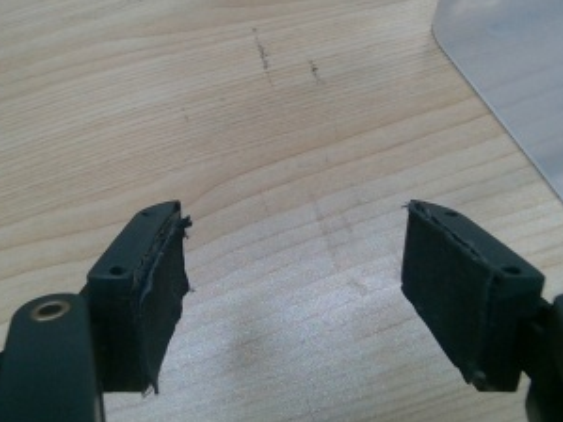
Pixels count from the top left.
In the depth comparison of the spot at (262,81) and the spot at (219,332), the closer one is the spot at (219,332).
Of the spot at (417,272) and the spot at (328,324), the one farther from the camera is the spot at (328,324).
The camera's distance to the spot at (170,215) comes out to 0.091 metres.
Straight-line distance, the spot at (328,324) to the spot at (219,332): 0.038 metres.
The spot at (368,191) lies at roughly 0.162 metres from the camera.
